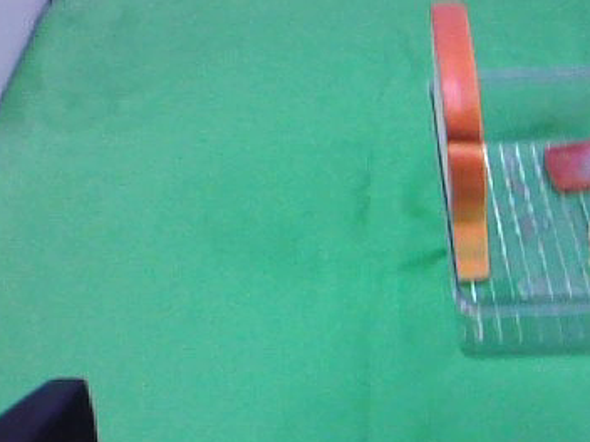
Estimate the depth separation of the surface at <245, 280> relative to the surface at <367, 414>. Measure in cm.
Something like 7.0cm.
